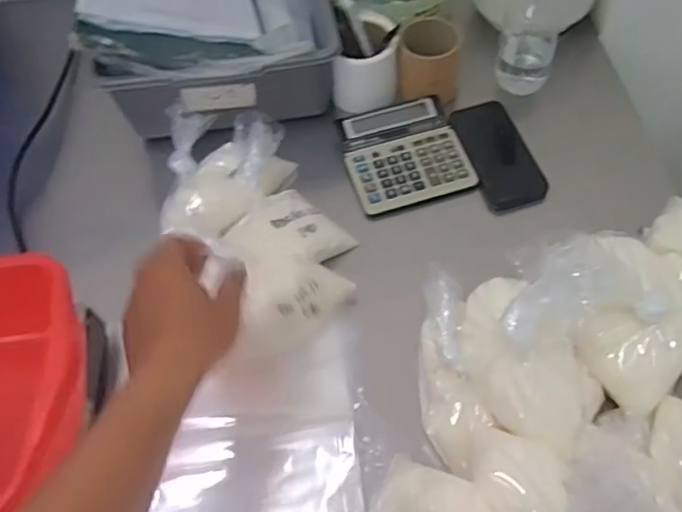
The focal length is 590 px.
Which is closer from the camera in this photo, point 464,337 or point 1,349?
point 464,337

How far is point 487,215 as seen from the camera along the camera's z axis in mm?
742

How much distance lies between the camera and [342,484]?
0.541 meters

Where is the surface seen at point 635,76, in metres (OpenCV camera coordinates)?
(0.501, -0.306, 0.980)

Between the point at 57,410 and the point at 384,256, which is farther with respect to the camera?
the point at 384,256

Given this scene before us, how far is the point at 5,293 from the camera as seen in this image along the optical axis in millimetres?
682

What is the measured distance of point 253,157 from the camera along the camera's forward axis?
72.9cm

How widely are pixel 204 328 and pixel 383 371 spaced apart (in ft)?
0.860

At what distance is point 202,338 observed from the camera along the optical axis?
43.3 cm

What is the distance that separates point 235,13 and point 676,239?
0.674 m

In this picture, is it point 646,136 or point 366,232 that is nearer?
point 366,232

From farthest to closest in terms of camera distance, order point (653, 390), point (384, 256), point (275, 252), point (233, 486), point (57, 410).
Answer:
1. point (384, 256)
2. point (275, 252)
3. point (233, 486)
4. point (653, 390)
5. point (57, 410)

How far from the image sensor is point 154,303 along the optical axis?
42.5 centimetres

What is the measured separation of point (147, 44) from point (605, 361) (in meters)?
0.630

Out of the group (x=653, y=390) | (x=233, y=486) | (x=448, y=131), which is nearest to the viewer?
(x=653, y=390)

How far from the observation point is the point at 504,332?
49.3 cm

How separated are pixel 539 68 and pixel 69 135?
68.6cm

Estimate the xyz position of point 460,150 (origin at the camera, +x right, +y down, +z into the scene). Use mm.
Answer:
(160, -140, 781)

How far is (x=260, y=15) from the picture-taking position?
901mm

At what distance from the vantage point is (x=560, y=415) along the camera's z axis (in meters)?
0.487

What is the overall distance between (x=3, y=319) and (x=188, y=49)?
0.383 metres

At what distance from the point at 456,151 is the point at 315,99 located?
0.228 metres

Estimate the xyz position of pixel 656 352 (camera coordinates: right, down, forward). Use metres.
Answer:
(0.286, 0.088, 0.514)
